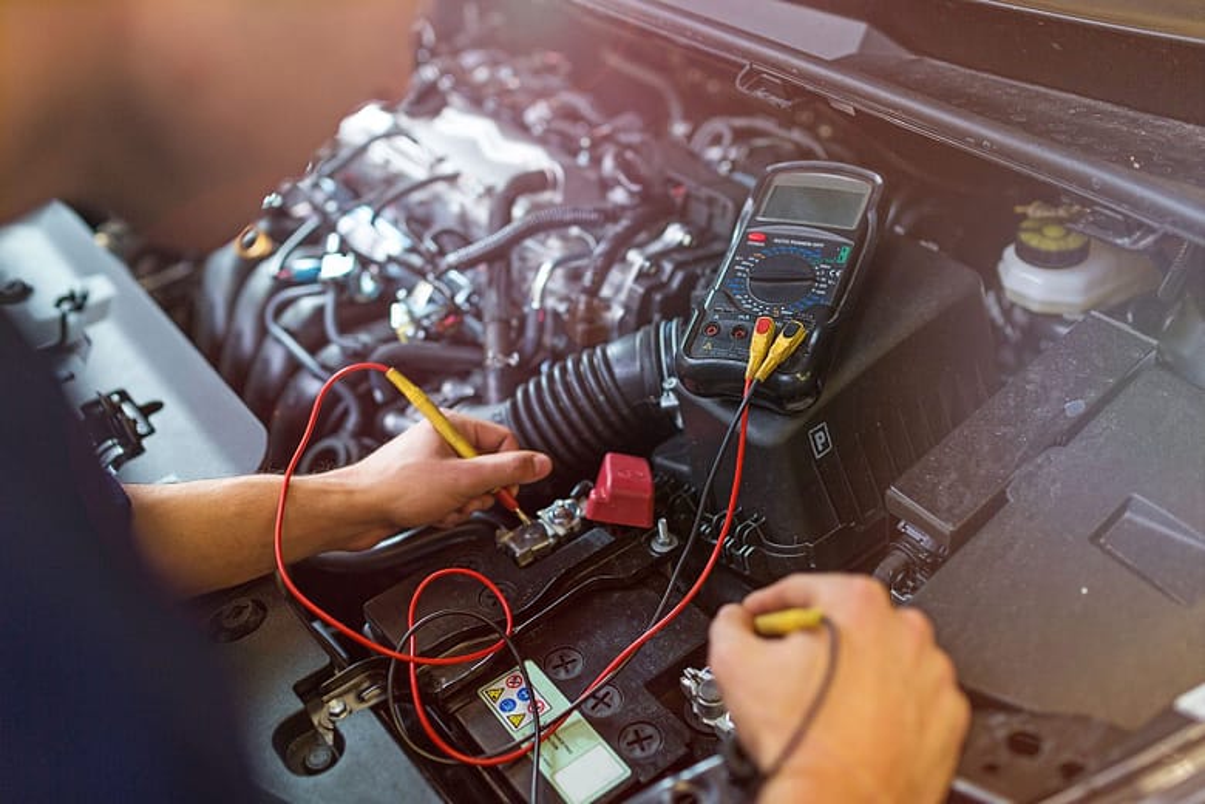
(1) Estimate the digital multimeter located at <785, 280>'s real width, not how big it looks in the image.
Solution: I'd put it at 3.8in.
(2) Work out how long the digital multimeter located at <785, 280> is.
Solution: 7.3in.
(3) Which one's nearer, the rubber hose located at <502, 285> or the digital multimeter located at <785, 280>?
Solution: The digital multimeter is closest.
